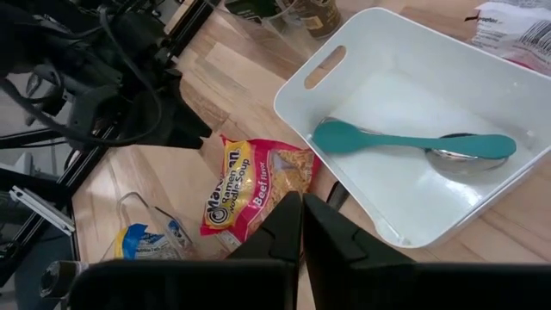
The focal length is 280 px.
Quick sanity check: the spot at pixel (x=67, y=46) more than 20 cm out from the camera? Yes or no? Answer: Yes
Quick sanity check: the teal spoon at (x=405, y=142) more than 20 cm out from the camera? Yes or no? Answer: Yes
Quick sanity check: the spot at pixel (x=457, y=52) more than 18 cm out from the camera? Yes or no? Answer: Yes
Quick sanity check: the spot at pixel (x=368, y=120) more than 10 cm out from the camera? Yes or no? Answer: Yes
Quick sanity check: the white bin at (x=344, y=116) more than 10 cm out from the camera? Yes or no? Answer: Yes
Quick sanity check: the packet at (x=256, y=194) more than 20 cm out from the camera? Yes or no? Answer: Yes
